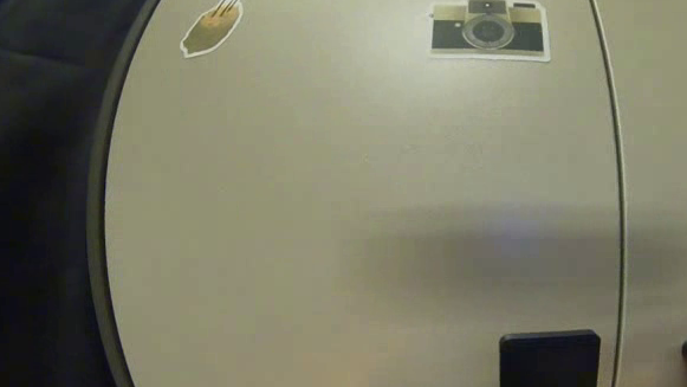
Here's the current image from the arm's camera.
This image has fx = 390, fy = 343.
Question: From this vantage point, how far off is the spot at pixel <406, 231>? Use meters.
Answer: It's 0.135 m away.

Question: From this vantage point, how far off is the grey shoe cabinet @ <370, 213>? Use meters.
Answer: It's 0.140 m away.

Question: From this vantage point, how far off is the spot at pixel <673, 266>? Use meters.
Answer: It's 0.102 m away.

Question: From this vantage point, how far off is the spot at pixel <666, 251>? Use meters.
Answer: It's 0.104 m away.

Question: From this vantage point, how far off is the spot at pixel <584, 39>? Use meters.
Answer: It's 0.129 m away.

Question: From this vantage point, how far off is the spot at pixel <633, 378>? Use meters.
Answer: It's 0.099 m away.

